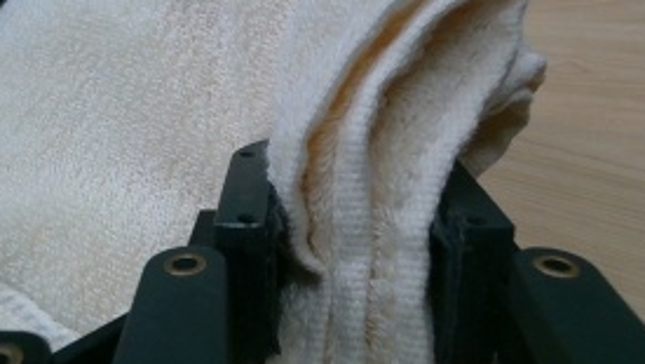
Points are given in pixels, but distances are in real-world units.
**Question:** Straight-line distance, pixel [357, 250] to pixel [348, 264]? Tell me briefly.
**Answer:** The Euclidean distance from pixel [357, 250] to pixel [348, 264] measures 0.1 inches.

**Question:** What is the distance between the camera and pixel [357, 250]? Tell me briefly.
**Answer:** Pixel [357, 250] appears at a camera distance of 3.1 inches.

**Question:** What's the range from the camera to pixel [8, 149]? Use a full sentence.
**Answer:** In this image, the depth of pixel [8, 149] is roughly 4.2 inches.

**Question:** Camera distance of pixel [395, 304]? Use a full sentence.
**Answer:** Relative to the camera, pixel [395, 304] sits at a depth of 3.1 inches.

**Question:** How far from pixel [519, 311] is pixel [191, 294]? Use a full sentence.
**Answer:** A string stretched from pixel [191, 294] to pixel [519, 311] would measure 1.6 inches.

